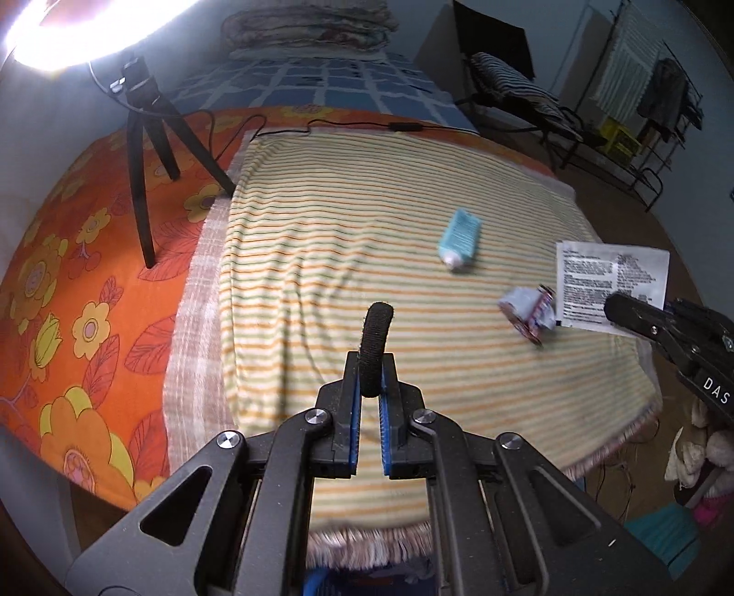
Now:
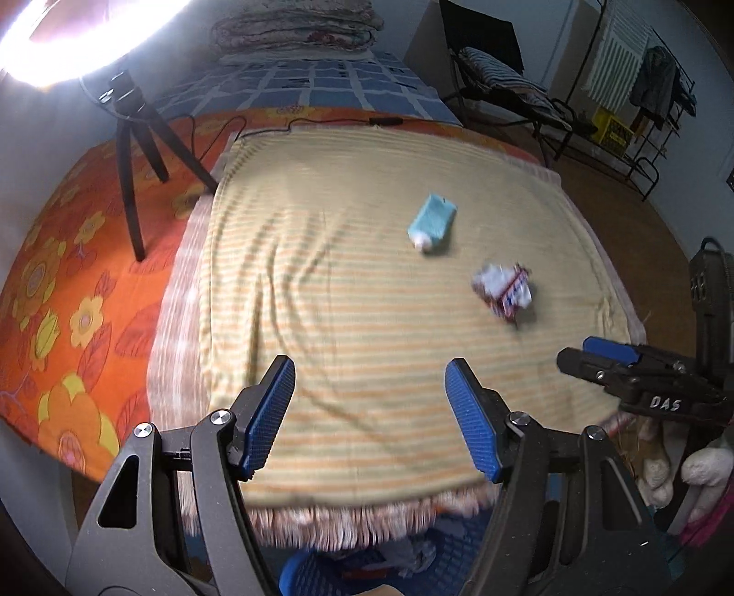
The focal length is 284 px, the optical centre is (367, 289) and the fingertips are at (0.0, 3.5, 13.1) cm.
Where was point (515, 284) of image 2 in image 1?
[540, 305]
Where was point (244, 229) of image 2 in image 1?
[266, 238]
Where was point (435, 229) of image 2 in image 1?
[463, 245]
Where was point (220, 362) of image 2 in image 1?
[247, 386]
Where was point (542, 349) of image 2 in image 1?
[562, 369]
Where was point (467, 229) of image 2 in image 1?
[492, 246]
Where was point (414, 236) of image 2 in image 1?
[444, 252]
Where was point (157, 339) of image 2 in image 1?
[173, 356]
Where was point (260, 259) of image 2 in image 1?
[285, 272]
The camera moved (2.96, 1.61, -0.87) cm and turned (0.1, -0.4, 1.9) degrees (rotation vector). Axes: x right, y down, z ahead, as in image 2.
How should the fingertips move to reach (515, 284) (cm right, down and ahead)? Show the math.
Match in image 1: (540, 305)
Lens distortion: too large to triangulate
Depth ≈ 25.2 cm
Right of the camera ≈ 14.5 cm
Down from the camera ≈ -0.5 cm
Offset = (right, down, depth) − fingertips = (14.5, -0.5, 25.2) − (0.0, 3.5, 13.1) = (14.5, -4.0, 12.1) cm
Between the fingers? no
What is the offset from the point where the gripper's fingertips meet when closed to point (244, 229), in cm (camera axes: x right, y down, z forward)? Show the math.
Match in image 1: (266, 238)
Lens distortion: too large to triangulate
Depth ≈ 26.9 cm
Right of the camera ≈ -12.8 cm
Down from the camera ≈ -6.2 cm
Offset = (right, down, depth) − fingertips = (-12.8, -6.2, 26.9) − (0.0, 3.5, 13.1) = (-12.8, -9.7, 13.8) cm
Between the fingers? no
